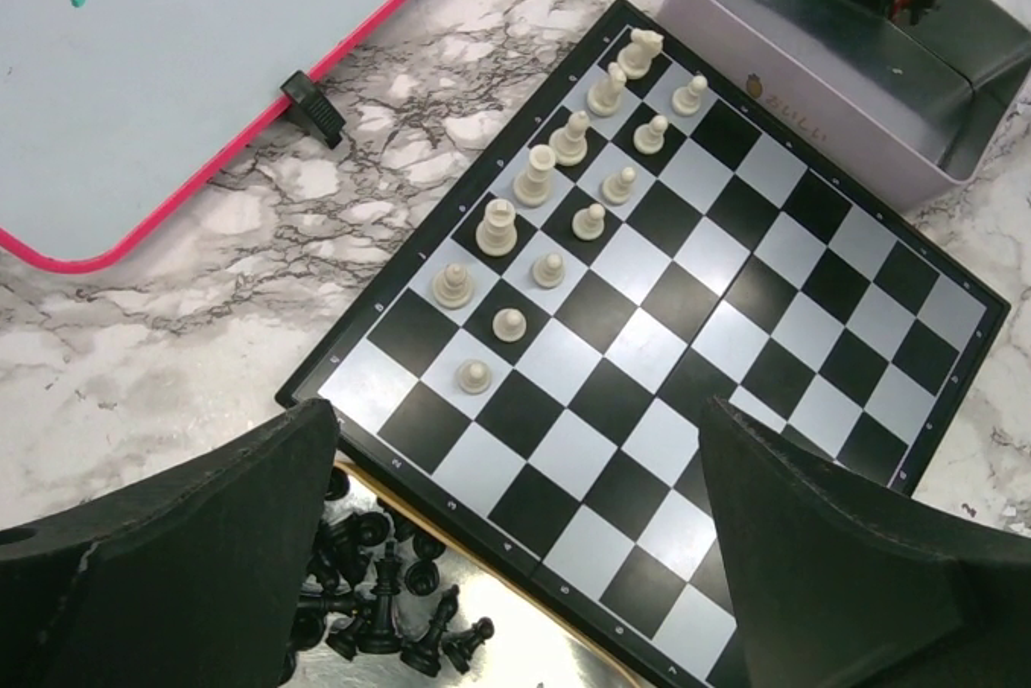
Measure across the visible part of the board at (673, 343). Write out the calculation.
Actual size ≈ 27.9 cm
Opposite edges: (493, 568), (822, 158)
Size in pixels = sqrt((822 - 493)^2 + (568 - 158)^2) = 526 px
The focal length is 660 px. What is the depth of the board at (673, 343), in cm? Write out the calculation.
Depth = focal length * actual size / size in pixels = 660 * 27.9 / 526 = 35.0 cm
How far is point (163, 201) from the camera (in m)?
0.29
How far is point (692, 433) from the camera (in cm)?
32.6
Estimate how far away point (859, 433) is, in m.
0.34
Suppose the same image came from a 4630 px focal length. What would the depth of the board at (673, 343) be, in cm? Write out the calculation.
Depth = focal length * actual size / size in pixels = 4630 * 27.9 / 526 = 245.6 cm
